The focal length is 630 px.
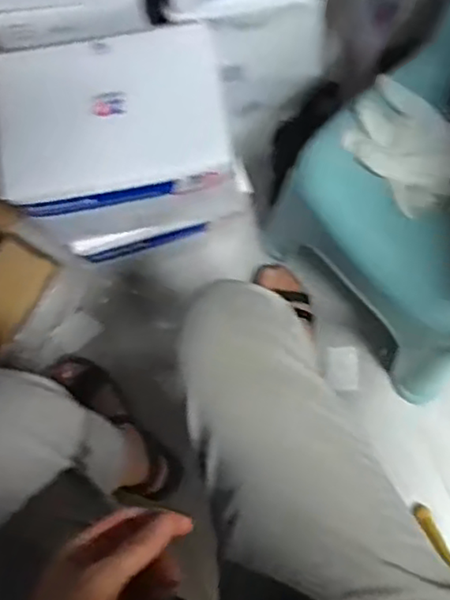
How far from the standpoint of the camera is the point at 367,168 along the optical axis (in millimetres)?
738

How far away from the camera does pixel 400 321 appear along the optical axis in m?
0.775

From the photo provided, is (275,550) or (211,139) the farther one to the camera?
(211,139)

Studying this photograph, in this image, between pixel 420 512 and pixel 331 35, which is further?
pixel 331 35

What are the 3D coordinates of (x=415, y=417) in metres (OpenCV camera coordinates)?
(0.307, 0.188, 0.993)

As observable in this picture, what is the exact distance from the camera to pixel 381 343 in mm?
971

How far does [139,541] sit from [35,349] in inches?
25.88

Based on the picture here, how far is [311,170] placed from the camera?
0.757 m

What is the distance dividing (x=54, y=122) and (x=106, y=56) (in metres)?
0.102

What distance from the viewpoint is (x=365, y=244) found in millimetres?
758

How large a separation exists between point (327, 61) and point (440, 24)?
365mm

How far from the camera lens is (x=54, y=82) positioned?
2.445ft

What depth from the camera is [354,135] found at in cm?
74.1

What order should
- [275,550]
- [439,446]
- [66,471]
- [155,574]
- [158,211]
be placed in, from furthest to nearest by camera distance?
1. [439,446]
2. [158,211]
3. [66,471]
4. [275,550]
5. [155,574]

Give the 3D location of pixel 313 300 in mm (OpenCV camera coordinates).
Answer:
(142, 0, 994)

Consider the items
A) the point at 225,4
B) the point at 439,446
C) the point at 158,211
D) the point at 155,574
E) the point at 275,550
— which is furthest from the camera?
the point at 439,446

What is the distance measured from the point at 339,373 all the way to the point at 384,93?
446 mm

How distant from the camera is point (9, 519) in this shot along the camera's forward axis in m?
0.513

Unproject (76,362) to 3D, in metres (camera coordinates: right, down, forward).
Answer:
(-0.224, 0.095, 1.023)

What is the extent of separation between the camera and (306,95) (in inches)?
39.61

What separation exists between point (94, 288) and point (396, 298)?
50.4 cm

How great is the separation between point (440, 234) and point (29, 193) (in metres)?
0.474
